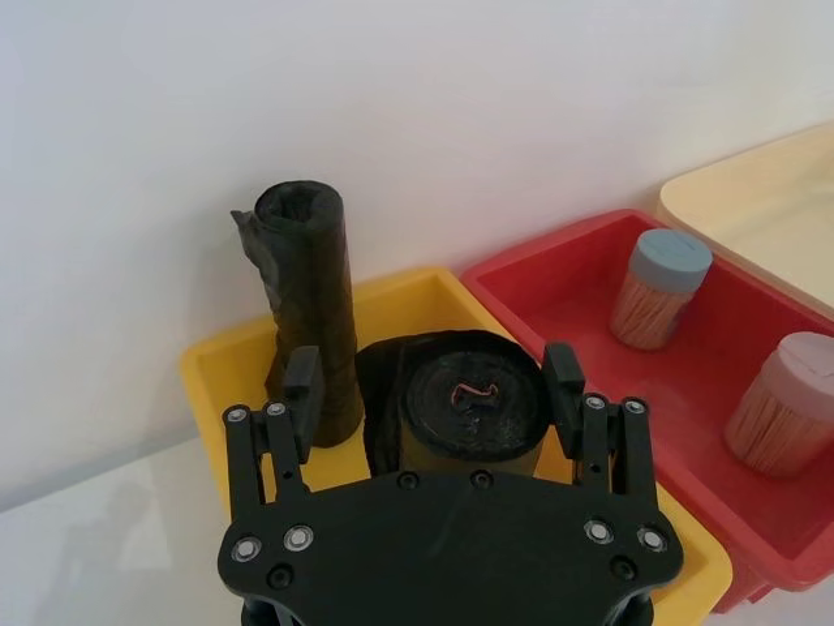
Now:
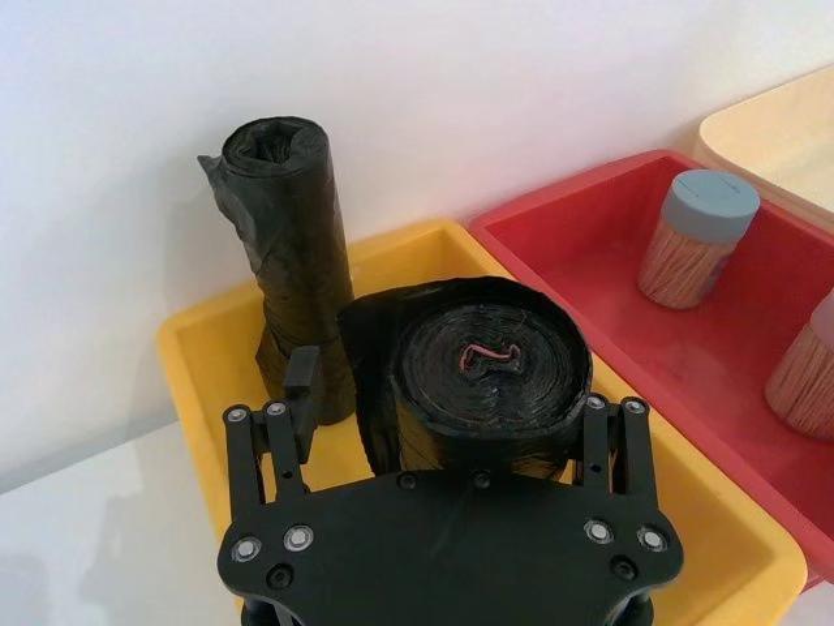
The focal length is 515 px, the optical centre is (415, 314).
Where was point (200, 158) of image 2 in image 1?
[232, 213]
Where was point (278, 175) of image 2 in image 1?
[301, 232]
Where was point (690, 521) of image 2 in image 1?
hidden
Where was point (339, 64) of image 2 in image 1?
[352, 137]
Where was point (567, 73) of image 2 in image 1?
[546, 144]
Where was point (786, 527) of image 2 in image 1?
[719, 538]
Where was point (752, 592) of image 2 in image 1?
[688, 590]
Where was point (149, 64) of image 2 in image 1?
[196, 136]
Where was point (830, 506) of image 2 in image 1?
[772, 530]
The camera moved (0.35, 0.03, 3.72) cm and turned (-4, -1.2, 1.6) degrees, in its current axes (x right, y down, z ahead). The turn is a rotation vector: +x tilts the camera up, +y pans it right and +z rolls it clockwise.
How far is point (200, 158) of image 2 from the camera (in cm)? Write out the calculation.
In image 1: (232, 213)
Lens distortion: small
With the camera's turn undone = (232, 213) rotated by (4, 1.2, -1.6) degrees = (238, 181)
Parallax in x = 238 − 200 = 38 px
Pixels from centre = 238 − 415 = -177 px
Depth = (focal length × move right − pixels from centre × move ahead) / parallax = (515 × 0.35 − (-177) × 3.72) / 38 = (180.25 − (-658.44)) / 38 = 838.69 / 38 = 22.1 cm
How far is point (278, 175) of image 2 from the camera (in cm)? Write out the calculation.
In image 1: (301, 232)
Lens distortion: small
With the camera's turn undone = (301, 232) rotated by (4, 1.2, -1.6) degrees = (308, 198)
Parallax in x = 308 − 278 = 30 px
Pixels from centre = 308 − 415 = -107 px
Depth = (focal length × move right − pixels from centre × move ahead) / parallax = (515 × 0.35 − (-107) × 3.72) / 30 = (180.25 − (-398.04)) / 30 = 578.29 / 30 = 19.3 cm
